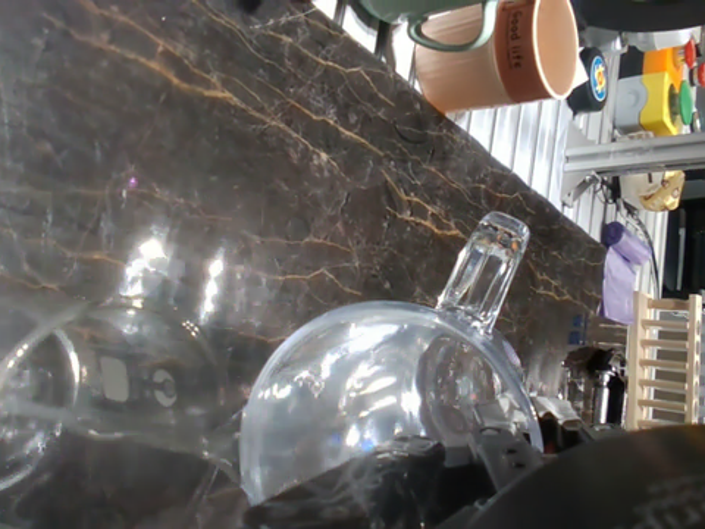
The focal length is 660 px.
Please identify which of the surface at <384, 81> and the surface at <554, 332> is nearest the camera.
Looks like the surface at <384, 81>.

